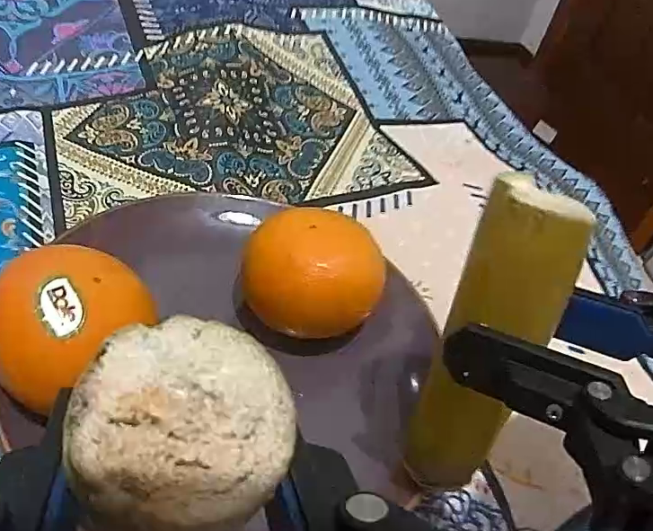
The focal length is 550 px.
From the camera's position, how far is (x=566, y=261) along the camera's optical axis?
0.462 feet

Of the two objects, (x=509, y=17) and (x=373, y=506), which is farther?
(x=509, y=17)

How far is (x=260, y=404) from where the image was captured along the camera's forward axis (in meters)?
0.095

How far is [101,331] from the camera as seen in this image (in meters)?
0.166

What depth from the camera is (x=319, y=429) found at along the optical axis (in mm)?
222

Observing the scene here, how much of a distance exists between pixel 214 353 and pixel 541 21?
2317mm

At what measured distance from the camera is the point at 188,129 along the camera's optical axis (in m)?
0.325

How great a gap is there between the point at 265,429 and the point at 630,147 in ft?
6.772

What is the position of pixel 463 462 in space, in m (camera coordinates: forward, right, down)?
(0.181, 0.051, 0.067)

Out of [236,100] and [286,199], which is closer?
[286,199]

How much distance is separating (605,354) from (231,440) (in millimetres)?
137

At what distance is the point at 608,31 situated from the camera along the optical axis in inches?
67.65

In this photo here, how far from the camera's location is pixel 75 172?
0.295 metres

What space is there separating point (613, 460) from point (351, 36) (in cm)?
42.4

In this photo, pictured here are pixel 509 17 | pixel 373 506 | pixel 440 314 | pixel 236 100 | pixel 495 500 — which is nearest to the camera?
pixel 373 506

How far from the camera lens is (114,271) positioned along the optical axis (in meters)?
0.186

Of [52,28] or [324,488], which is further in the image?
[52,28]

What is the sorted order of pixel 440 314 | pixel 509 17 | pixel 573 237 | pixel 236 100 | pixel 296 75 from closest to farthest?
pixel 573 237 < pixel 440 314 < pixel 236 100 < pixel 296 75 < pixel 509 17

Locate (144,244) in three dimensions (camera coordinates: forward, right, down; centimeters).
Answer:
(25.3, -8.6, -1.0)

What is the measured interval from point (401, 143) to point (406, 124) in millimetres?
34

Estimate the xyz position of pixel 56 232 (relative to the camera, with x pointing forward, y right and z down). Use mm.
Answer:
(261, -139, -18)

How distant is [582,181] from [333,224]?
0.983 feet

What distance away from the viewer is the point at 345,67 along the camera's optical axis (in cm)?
43.1
